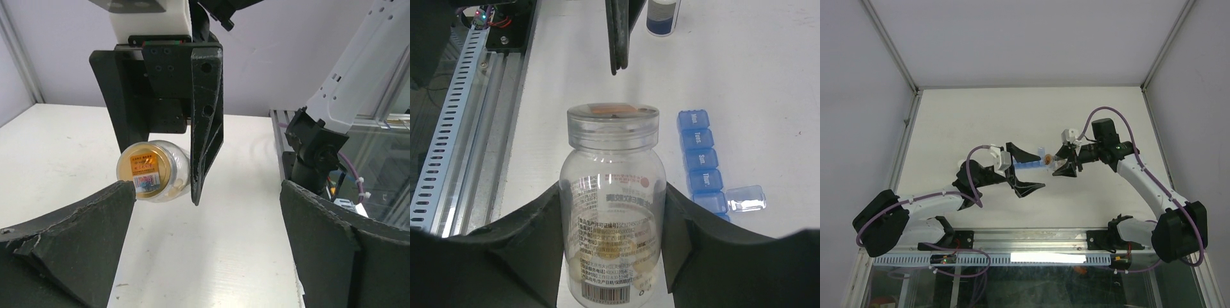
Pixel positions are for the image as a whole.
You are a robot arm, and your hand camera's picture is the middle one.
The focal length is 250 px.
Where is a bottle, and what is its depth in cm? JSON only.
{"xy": [612, 212], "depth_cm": 9.9}
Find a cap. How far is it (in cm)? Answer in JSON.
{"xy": [612, 120], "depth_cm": 9.1}
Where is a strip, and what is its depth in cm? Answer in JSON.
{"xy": [701, 159], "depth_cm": 31.6}
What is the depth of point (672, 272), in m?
0.108
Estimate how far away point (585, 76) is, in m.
0.400
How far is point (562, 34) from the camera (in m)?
0.436
